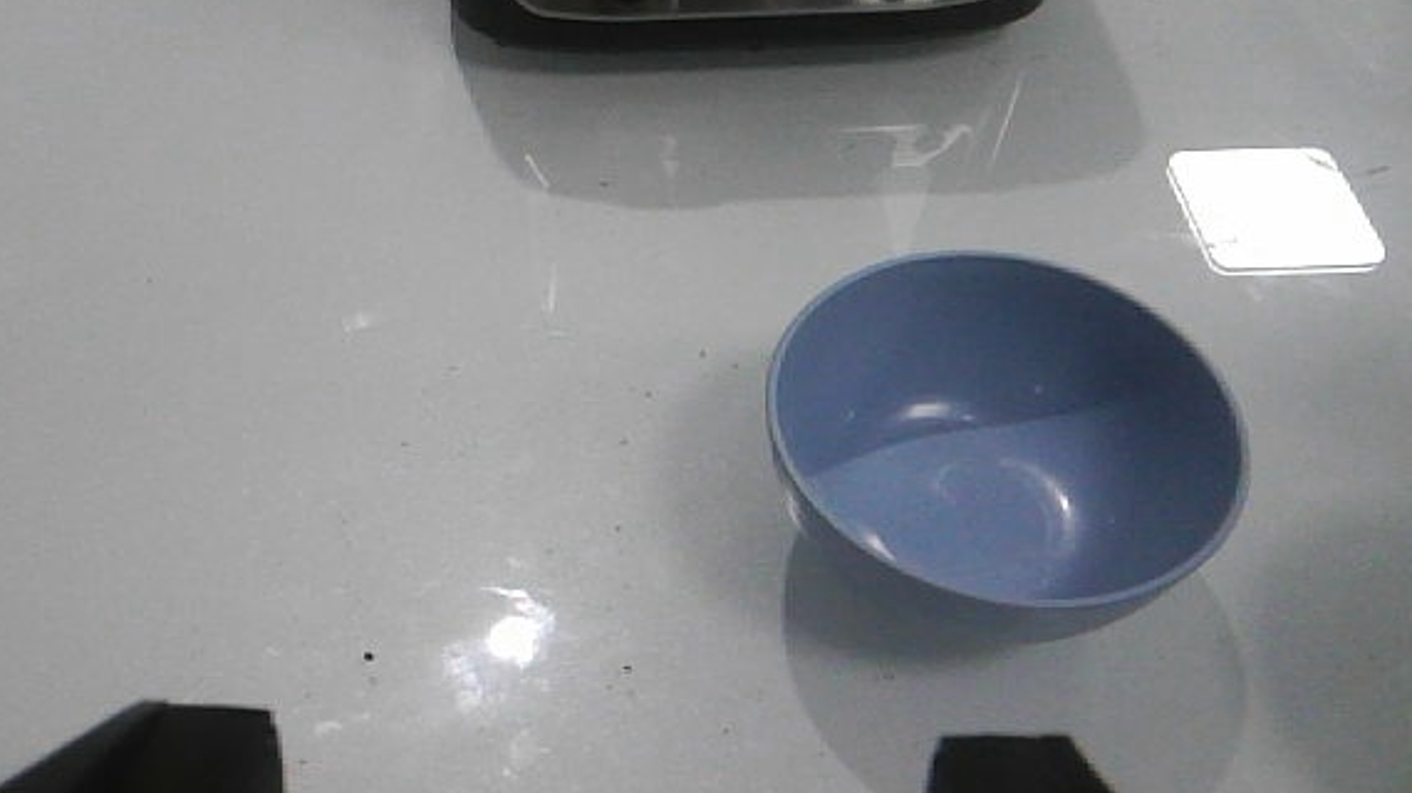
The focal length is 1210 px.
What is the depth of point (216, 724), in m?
0.105
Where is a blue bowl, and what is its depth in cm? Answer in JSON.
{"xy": [1006, 444], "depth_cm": 40.5}
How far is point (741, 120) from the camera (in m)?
0.517
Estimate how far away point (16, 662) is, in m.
0.361
